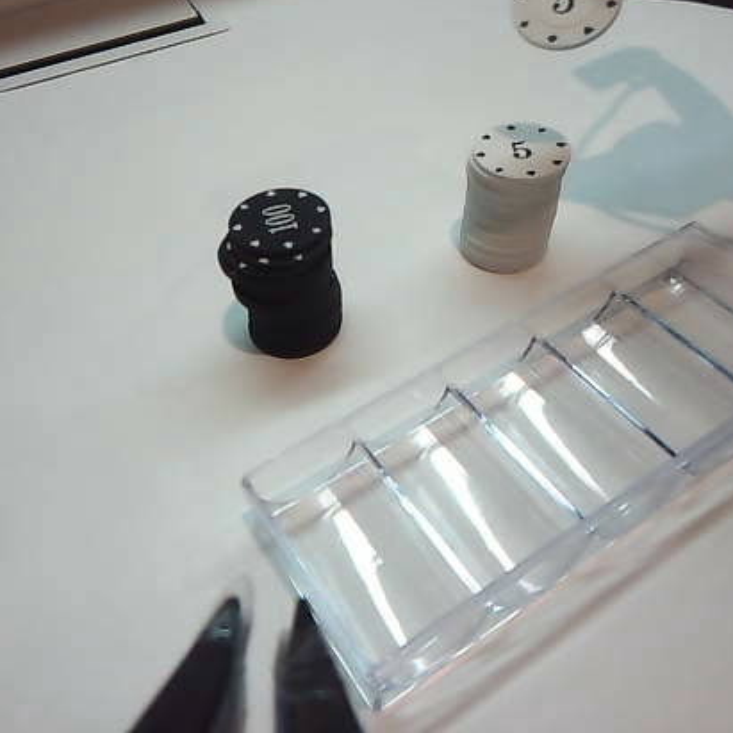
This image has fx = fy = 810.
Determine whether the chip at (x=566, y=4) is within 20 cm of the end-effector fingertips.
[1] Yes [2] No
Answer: [2]
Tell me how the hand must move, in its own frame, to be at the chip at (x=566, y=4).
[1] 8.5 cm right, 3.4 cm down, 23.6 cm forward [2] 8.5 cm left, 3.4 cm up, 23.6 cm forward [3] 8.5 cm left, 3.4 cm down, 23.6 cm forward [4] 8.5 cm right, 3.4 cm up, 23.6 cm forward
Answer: [4]
